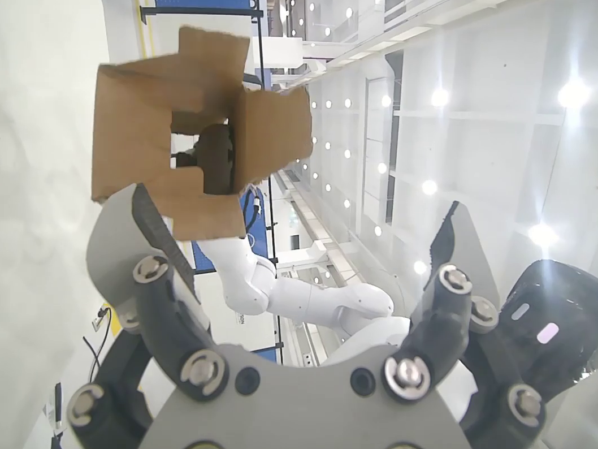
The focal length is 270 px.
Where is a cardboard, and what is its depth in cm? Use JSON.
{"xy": [185, 91], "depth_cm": 16.7}
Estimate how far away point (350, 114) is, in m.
7.205
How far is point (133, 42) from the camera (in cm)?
231.0
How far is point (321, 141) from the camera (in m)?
8.582
